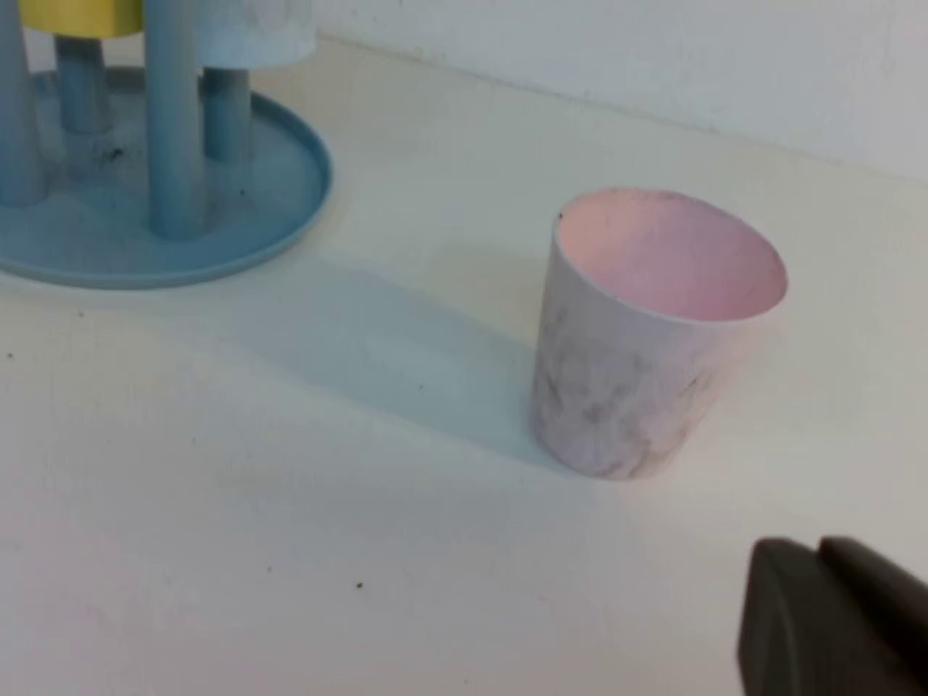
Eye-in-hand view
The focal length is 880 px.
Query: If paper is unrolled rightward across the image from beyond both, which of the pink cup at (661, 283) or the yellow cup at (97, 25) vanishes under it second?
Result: the pink cup
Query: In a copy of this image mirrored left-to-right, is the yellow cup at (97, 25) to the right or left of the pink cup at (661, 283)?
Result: right
